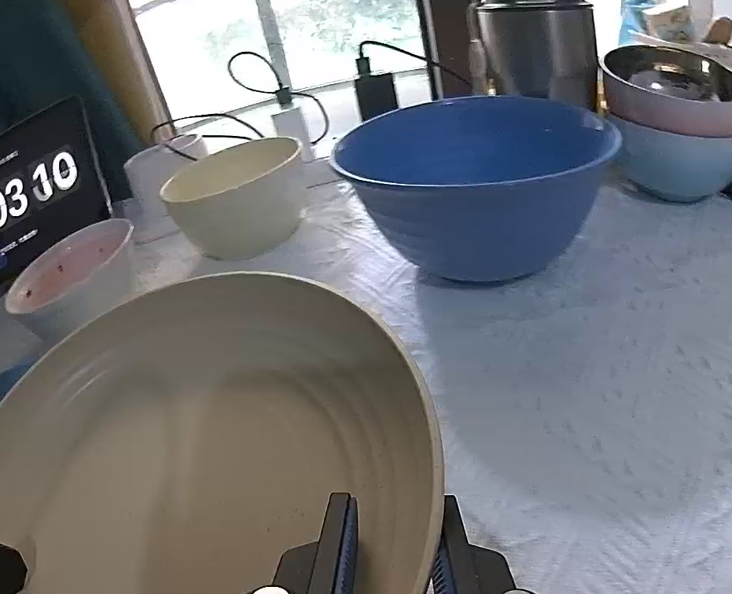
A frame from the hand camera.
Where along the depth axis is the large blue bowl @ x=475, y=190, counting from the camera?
about 202 mm

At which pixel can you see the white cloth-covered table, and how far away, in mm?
x=672, y=378, 197 mm

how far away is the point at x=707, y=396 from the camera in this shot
about 183 mm

